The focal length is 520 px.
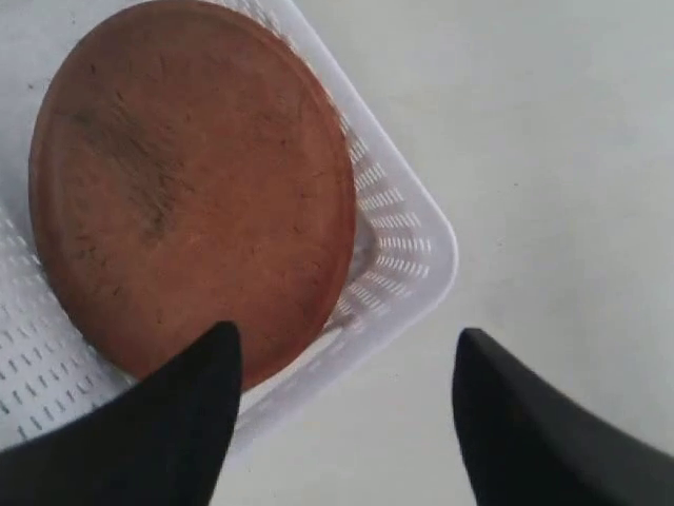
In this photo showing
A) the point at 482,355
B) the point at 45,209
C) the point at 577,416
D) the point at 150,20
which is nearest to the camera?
the point at 577,416

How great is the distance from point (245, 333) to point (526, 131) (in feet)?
0.538

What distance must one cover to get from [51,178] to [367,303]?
0.147 meters

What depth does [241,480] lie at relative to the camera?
24.3 centimetres

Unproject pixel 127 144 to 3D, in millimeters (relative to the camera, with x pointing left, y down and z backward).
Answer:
(82, -34, -206)

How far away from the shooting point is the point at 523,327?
25.2 cm

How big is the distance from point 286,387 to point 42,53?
19.0 cm

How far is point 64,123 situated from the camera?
210mm

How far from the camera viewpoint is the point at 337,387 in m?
0.246

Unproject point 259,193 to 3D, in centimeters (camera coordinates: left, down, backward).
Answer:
(2.9, -1.5, -19.6)

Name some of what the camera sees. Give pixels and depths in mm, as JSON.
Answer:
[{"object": "reddish-brown plate", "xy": [190, 179], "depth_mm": 202}]

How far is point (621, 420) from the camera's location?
0.835 feet

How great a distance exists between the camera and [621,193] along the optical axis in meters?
0.257

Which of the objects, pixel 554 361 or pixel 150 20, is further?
pixel 554 361

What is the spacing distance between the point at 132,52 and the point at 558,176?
0.650 ft

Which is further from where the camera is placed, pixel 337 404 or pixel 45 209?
pixel 337 404

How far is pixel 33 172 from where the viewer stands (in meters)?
0.219

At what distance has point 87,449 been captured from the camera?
0.065m
